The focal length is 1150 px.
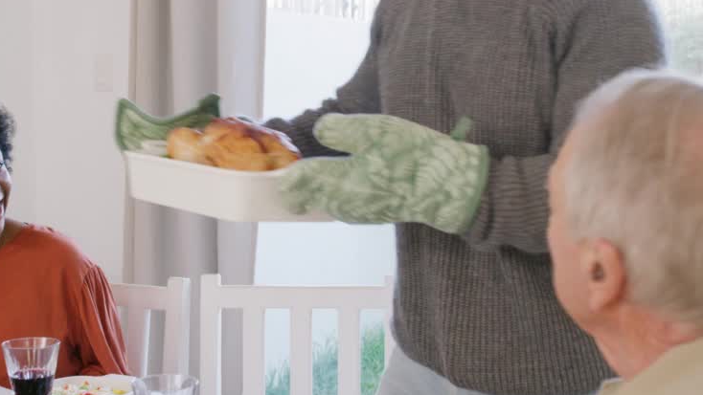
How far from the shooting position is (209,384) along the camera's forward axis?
90.0 inches

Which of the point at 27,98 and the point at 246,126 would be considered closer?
the point at 246,126

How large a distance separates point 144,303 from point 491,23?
42.7 inches

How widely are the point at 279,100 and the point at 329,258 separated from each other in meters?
0.54

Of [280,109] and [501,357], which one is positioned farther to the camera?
[280,109]

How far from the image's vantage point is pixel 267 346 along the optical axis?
3775 mm

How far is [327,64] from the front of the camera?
3701 mm

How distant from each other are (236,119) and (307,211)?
0.16 metres

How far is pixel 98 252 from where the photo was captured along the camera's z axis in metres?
4.00

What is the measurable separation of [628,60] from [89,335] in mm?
1273

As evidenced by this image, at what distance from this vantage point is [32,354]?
1.57 m

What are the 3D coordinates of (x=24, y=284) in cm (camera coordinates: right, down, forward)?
(-67, 18, 232)

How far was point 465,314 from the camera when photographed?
5.26 ft

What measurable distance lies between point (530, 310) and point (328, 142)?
365mm

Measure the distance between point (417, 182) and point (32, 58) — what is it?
2.96 meters

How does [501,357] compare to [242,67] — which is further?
[242,67]

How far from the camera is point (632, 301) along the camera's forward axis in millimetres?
941

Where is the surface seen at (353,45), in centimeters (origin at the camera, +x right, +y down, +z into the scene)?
(1, -48, 365)

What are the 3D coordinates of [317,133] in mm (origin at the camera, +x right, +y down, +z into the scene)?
(-44, -83, 1487)

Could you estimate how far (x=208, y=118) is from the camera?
5.26 feet

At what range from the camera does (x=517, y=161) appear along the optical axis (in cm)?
146
